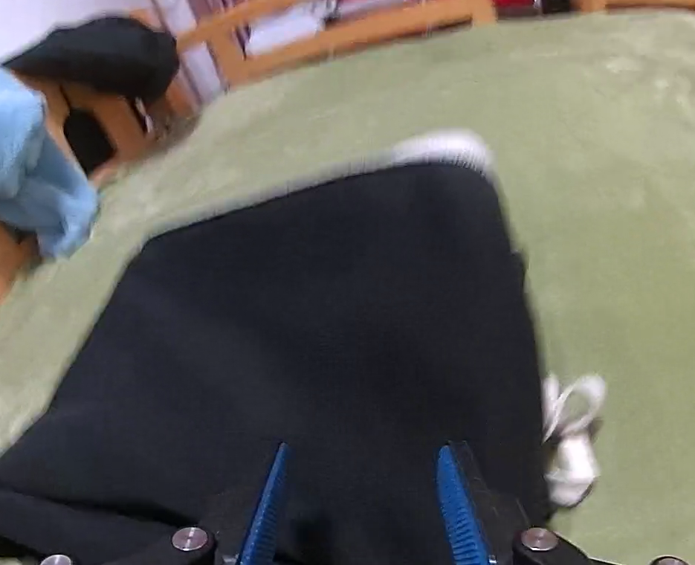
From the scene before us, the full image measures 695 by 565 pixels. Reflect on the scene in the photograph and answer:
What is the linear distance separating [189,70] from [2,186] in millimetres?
1920

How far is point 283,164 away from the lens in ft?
1.99

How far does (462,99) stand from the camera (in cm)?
58.7

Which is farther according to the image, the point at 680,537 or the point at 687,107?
the point at 687,107

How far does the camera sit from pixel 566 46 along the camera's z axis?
2.250ft

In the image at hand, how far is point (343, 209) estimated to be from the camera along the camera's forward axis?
0.23 meters

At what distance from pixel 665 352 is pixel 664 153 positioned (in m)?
0.25

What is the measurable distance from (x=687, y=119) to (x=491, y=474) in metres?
0.48

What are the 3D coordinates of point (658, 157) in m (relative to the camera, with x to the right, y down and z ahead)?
(0.281, -0.123, 0.340)

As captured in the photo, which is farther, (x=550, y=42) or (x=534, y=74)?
(x=550, y=42)

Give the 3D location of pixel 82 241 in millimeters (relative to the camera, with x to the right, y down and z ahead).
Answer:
(-475, -84, 724)

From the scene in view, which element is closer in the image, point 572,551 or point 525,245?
point 572,551

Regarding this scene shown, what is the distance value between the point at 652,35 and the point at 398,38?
0.61 metres

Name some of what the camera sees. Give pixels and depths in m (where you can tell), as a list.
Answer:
- pants (310,350)
- white drawstring (575,424): 0.178 m

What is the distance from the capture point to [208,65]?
7.695 feet

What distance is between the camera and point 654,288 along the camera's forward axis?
0.23 meters

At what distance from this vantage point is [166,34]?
93.2cm

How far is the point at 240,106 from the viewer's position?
1040 mm
